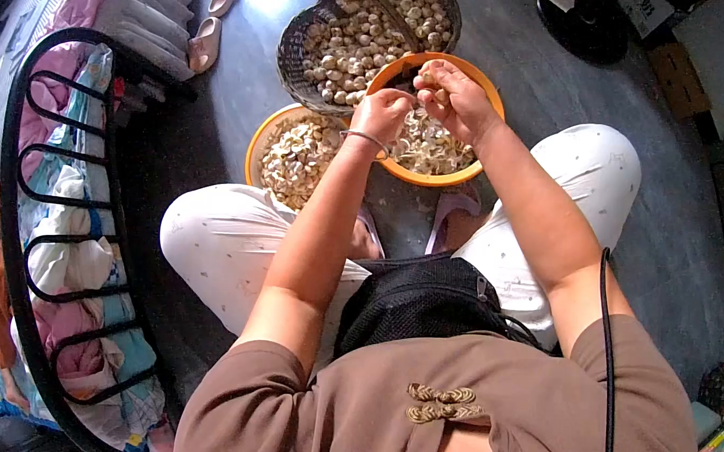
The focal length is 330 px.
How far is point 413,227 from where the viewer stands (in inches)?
33.30

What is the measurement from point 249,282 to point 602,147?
0.50 m

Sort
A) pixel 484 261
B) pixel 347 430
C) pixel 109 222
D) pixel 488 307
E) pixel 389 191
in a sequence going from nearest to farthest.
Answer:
pixel 347 430 → pixel 488 307 → pixel 484 261 → pixel 109 222 → pixel 389 191

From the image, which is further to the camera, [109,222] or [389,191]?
[389,191]

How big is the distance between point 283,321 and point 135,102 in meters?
0.93

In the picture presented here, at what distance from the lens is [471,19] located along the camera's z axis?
0.84 meters

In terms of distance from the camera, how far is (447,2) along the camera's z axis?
699 mm

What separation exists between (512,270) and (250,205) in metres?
0.37

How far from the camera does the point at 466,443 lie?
20.4 cm

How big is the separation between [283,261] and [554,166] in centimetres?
36.8

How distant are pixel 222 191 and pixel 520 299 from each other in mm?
442

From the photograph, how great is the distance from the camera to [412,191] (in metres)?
0.84

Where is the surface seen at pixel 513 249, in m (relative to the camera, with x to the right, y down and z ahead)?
(0.208, 0.032, 0.419)

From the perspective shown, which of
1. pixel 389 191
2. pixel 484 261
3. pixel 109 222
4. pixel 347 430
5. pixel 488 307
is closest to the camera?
pixel 347 430

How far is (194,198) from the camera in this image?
415 mm

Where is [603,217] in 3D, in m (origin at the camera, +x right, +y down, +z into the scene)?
(0.312, -0.014, 0.342)

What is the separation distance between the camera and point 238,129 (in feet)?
3.11

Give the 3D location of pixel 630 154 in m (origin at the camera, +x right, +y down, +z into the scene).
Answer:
(0.354, -0.099, 0.322)

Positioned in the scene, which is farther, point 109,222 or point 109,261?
point 109,222

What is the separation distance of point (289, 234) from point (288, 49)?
60.5cm

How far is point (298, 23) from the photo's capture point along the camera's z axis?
2.477ft

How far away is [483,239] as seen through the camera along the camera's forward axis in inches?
18.06

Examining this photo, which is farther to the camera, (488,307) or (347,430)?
(488,307)
